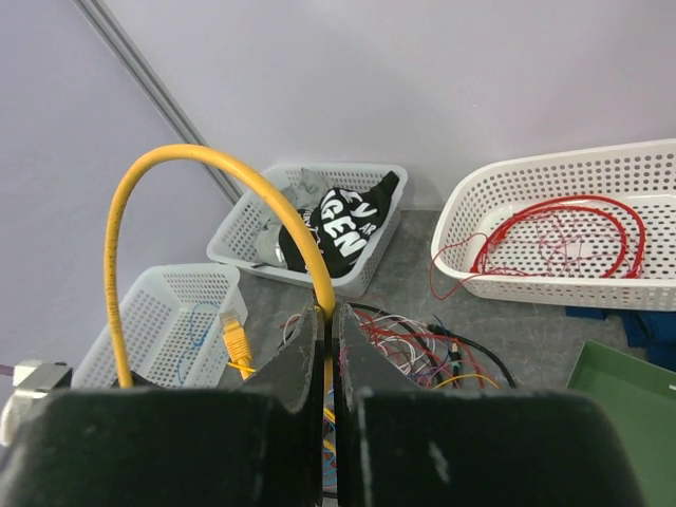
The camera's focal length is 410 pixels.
<question>Depth to the yellow plug, please. Reply in plain English. (Use 'NOT_FOUND' if it's out of view.)</question>
<answer>Maybe 250 millimetres.</answer>
